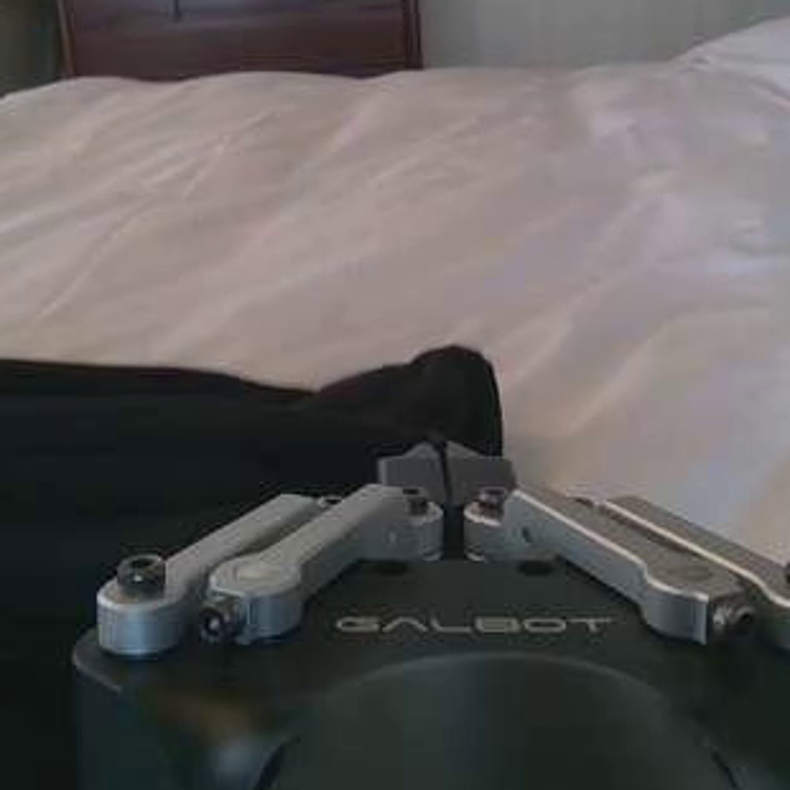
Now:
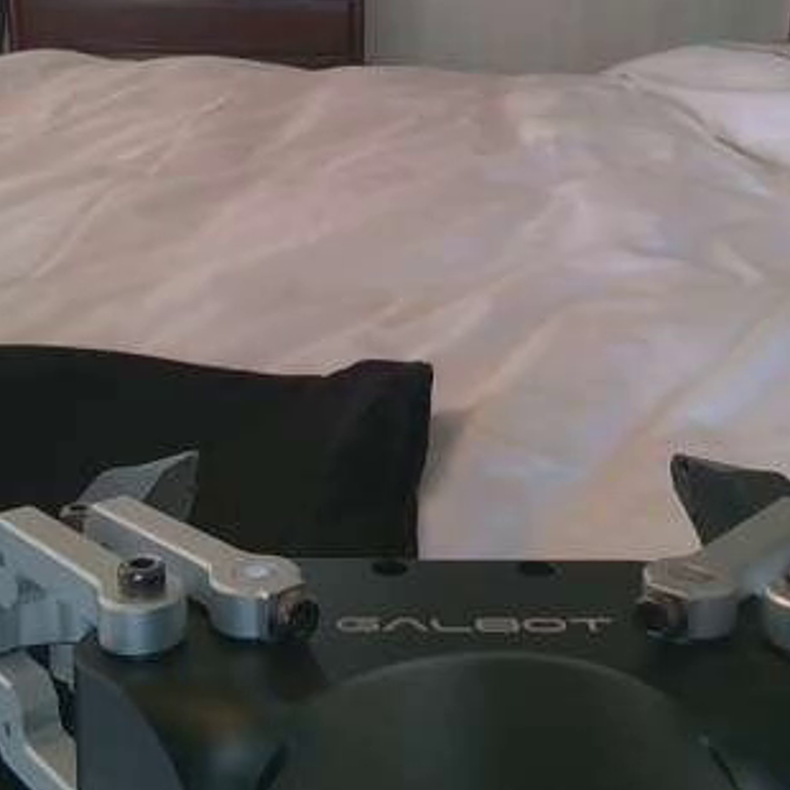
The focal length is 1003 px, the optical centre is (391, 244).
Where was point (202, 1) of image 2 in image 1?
[254, 21]
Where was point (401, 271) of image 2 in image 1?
[462, 290]
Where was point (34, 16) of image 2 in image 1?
[87, 50]
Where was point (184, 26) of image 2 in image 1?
[237, 49]
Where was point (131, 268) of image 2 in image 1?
[149, 305]
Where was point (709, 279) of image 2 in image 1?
out of view
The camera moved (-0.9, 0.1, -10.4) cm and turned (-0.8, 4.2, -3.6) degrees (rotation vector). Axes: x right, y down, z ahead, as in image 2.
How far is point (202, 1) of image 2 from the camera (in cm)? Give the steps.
In image 1: (254, 21)
Lens distortion: small
Without the rotation = (254, 21) rotated by (0.8, -4.2, 3.6) degrees = (193, -7)
Disparity in x = 193 - 202 = -9 px, too small to triangulate
Estimated depth ~ 320.6 cm
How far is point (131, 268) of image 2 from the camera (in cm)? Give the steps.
In image 1: (149, 305)
Lens distortion: small
Without the rotation = (149, 305) rotated by (0.8, -4.2, 3.6) degrees = (67, 274)
Disparity in x = 67 - 131 = -64 px
Pixels from centre = 67 - 391 = -324 px
Depth = (focal length * move right - pixels from centre * move ahead) / disparity = (1003 * (-0.9) - (-324) * (-10.4)) / (-64) = (-902.7 - 3369.6) / (-64) = -4272.3 / (-64) = 66.8 cm
